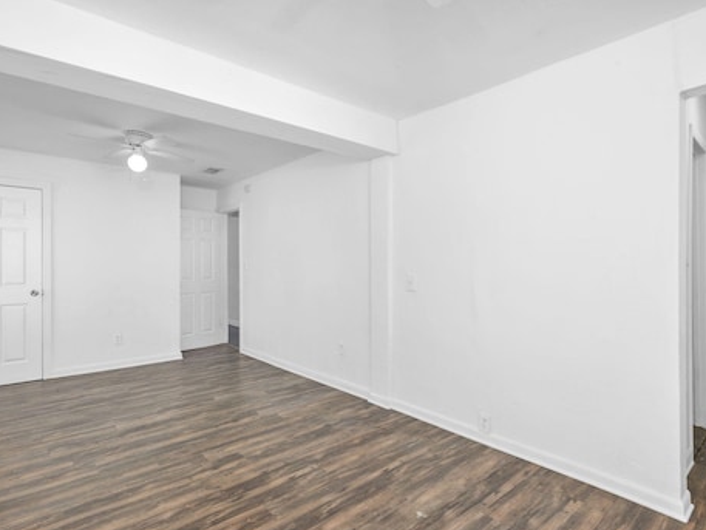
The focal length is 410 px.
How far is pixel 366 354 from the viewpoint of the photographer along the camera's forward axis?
397 cm

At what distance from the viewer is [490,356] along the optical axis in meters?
2.90

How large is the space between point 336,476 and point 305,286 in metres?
2.48

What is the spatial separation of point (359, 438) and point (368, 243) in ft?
5.66

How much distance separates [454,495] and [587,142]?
2191 millimetres

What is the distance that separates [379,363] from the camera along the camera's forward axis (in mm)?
3745

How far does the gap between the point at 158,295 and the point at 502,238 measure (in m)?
4.52

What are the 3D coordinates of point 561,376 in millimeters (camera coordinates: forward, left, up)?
(2527, -1309, -696)

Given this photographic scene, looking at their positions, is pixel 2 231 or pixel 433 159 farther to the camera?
pixel 2 231

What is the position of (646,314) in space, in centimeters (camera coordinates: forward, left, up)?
(219, -161, -27)

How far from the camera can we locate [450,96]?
3039mm

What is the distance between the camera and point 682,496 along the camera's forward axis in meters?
2.07

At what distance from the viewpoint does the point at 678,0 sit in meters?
1.91

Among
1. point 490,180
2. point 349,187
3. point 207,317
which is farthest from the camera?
point 207,317

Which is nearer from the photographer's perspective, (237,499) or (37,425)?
(237,499)

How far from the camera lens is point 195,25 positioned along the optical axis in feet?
7.18

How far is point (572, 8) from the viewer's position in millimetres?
1974

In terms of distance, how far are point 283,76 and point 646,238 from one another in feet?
7.86

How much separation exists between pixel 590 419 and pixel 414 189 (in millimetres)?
2070

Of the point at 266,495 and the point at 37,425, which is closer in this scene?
the point at 266,495

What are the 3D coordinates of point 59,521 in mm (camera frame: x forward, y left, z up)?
(2138, 1474, -1295)

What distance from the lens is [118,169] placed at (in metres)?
5.19

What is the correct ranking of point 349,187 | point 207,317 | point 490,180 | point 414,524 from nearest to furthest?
point 414,524
point 490,180
point 349,187
point 207,317
